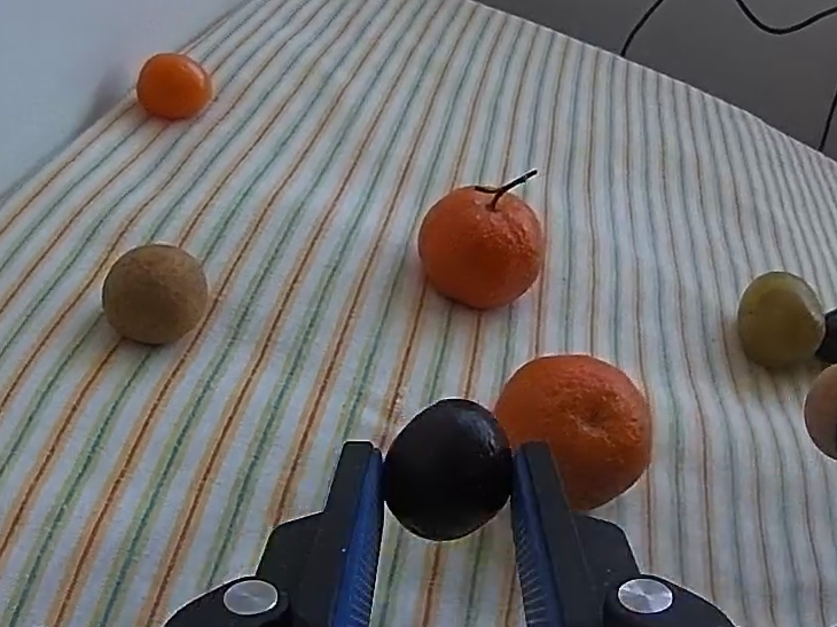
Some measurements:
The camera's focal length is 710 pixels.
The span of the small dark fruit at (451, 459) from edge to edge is 2.4 centimetres.
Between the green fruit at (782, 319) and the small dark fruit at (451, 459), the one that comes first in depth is the small dark fruit.
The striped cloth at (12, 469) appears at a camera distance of 13.4 centimetres.
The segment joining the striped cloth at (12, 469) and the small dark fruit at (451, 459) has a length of 10.1 centimetres.
